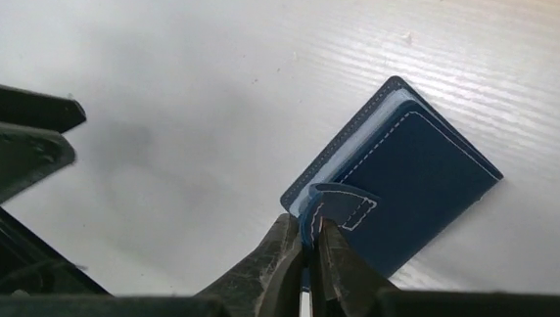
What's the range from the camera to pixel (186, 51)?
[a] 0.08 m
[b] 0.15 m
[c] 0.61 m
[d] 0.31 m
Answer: [d]
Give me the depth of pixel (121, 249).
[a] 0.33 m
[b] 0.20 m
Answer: [a]
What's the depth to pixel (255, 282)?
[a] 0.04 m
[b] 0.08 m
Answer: [b]
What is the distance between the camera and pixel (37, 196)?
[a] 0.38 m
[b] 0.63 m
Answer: [a]
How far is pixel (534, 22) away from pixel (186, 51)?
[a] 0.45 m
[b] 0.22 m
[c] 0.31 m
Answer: [b]
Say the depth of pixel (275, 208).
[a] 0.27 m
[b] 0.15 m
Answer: [a]
